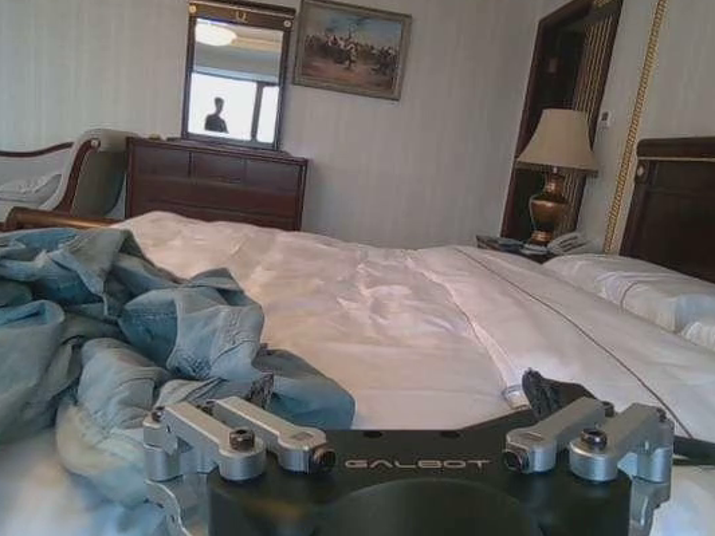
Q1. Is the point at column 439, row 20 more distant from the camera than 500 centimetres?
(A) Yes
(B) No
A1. B

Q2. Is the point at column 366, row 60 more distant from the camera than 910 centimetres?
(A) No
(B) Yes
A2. A

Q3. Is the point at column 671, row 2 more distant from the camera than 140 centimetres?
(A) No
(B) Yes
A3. B

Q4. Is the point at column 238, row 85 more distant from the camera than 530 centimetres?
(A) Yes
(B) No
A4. B

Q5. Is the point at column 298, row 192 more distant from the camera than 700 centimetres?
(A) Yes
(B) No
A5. B

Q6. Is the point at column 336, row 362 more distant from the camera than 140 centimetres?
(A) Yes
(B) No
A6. B

